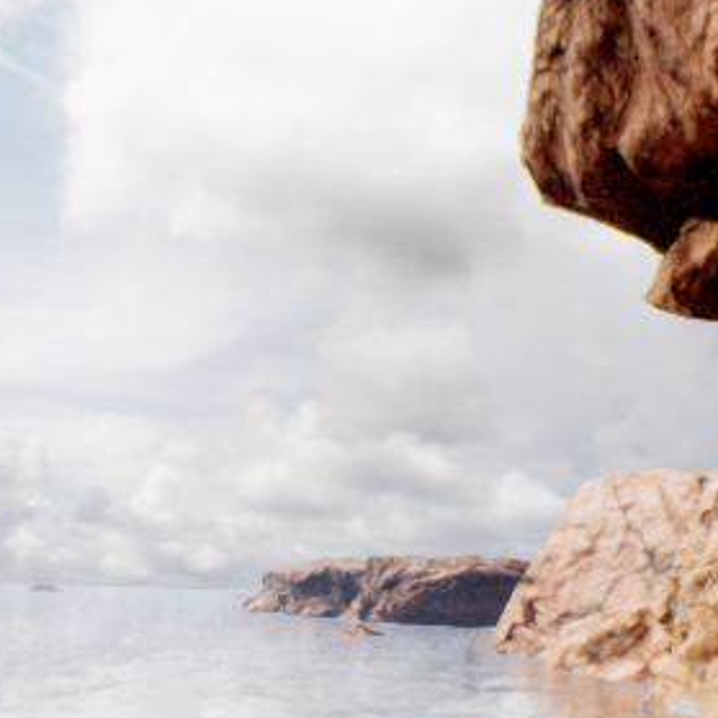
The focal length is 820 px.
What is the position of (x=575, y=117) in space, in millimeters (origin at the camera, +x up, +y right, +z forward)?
(6816, 5807, 26090)

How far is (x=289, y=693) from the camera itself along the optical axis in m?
70.0

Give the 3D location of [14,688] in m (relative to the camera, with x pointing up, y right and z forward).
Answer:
(-28.29, -29.70, 64.15)

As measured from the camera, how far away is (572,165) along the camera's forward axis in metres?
26.9

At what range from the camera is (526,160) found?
29.3 m

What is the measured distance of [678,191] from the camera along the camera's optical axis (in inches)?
951

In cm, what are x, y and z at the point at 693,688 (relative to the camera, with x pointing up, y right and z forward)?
(-2880, 2768, 7534)

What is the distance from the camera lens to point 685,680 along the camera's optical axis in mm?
76466

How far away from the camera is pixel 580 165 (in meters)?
26.5

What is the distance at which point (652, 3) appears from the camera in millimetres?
21595

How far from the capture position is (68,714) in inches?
2127

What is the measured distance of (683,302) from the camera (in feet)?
80.9
